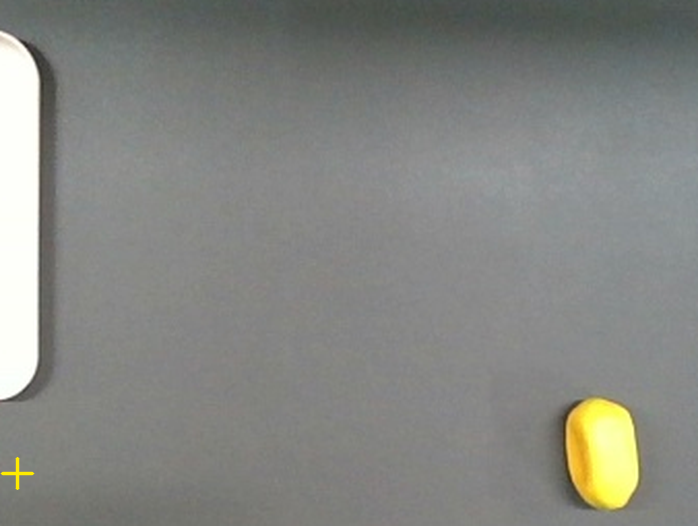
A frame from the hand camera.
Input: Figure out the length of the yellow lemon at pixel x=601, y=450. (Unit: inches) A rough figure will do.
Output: That's around 3 inches.
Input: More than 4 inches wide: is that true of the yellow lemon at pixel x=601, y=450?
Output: no
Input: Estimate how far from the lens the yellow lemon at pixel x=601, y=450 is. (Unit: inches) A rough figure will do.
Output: That's 22 inches.
